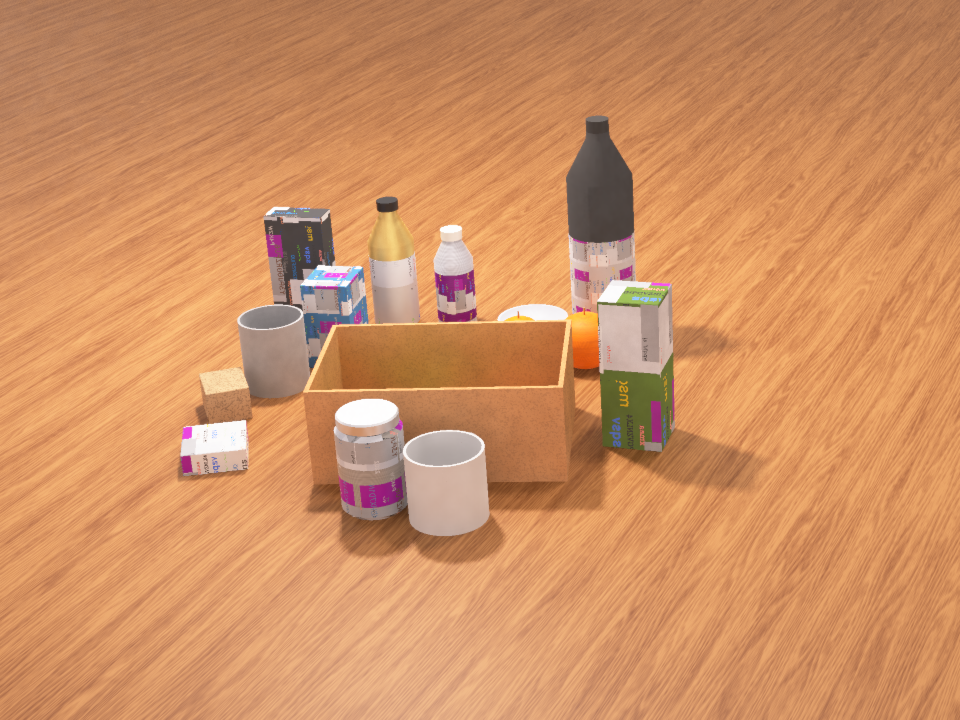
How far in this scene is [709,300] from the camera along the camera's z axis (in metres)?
2.502

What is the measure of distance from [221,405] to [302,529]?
12.52 inches

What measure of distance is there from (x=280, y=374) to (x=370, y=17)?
2.235 metres

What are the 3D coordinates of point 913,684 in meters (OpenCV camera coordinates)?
(0.401, 0.300, 1.615)

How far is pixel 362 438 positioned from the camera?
192.6 cm

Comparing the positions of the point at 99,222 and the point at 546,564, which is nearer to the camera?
the point at 546,564

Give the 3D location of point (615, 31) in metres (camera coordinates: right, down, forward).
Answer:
(0.313, -0.760, 4.035)

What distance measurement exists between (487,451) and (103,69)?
2.317 m

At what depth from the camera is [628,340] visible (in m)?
2.031

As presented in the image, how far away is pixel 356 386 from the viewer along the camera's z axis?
2218 mm

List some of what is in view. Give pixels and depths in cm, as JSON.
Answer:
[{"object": "box", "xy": [636, 365], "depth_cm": 204.1}, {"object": "jar", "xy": [370, 459], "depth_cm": 193.2}]

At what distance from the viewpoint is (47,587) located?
6.167ft

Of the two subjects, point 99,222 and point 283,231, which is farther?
point 99,222

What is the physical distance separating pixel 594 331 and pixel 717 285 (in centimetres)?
35.3

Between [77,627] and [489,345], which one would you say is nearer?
[77,627]

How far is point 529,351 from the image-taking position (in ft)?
7.137

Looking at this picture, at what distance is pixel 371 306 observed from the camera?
2.565 meters

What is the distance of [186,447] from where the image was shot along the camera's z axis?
2.108 meters
